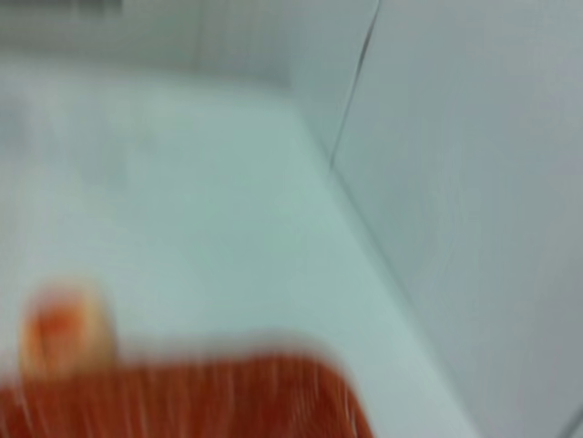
camera-to-pixel column 427, row 67 distance: 51.9 centimetres
farther from camera (pixel column 396, row 364 vs the pastry near column 59, row 333): Pixel column 396, row 364
measured distance pixel column 396, row 364 to the pastry near column 59, row 333: 27.2 centimetres
sensor-to-pixel column 166, row 197 distance: 58.9 centimetres
pixel column 421, row 390 distance to camera: 46.4 centimetres
pixel column 562, row 26 to pixel column 554, row 172 dist: 9.7 centimetres
greater camera distance (pixel column 403, row 232, pixel column 554, row 172): Pixel column 403, row 232
range to pixel column 562, row 26: 37.4 centimetres
